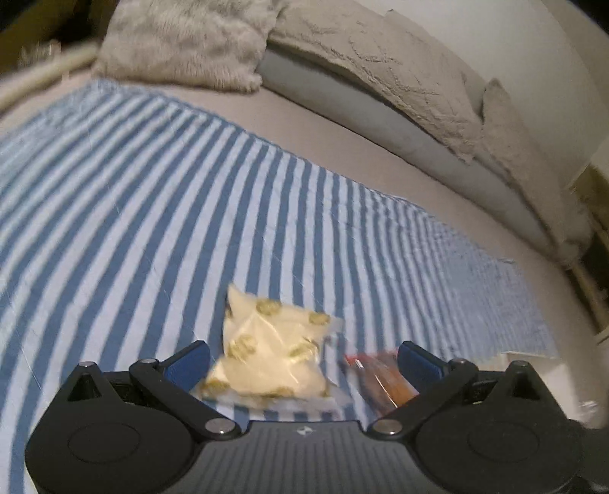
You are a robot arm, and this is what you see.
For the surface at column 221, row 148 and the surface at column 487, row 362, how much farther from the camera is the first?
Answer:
approximately 4.8cm
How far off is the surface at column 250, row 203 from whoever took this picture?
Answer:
approximately 28.2cm
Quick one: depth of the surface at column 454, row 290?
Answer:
approximately 37.5cm
